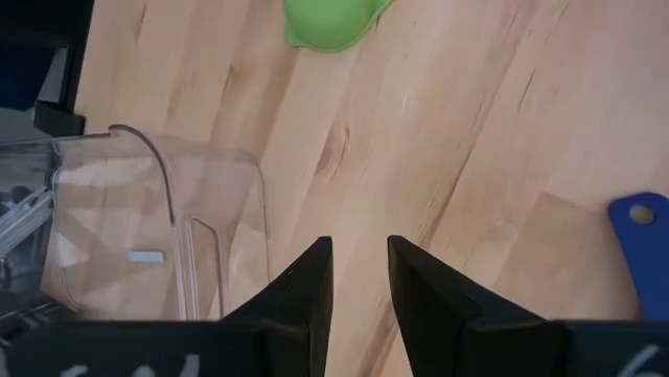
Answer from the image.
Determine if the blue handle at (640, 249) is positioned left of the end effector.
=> no
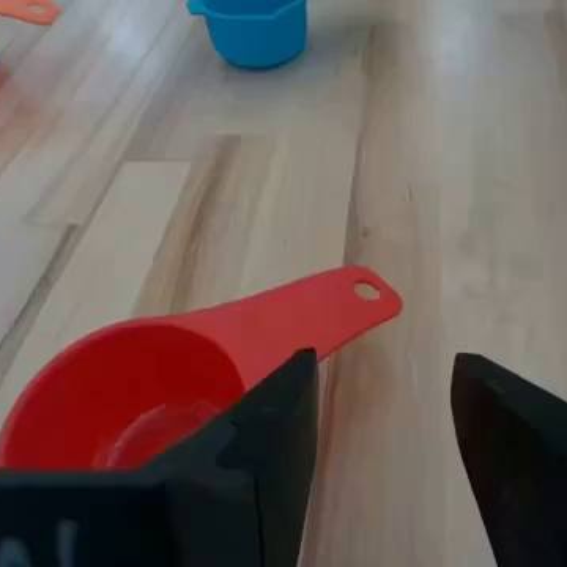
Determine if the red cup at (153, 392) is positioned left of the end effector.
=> yes
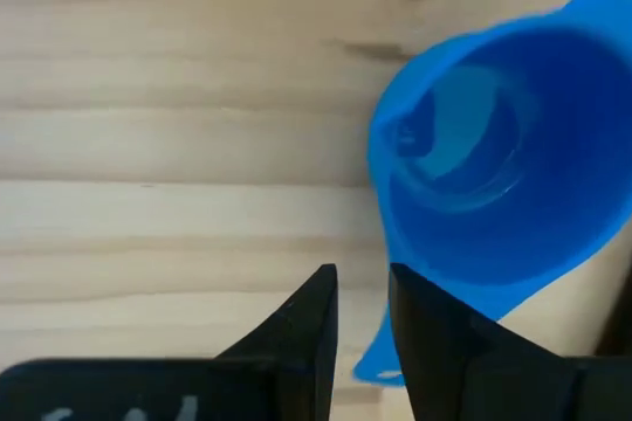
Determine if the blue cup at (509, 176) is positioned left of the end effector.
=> no
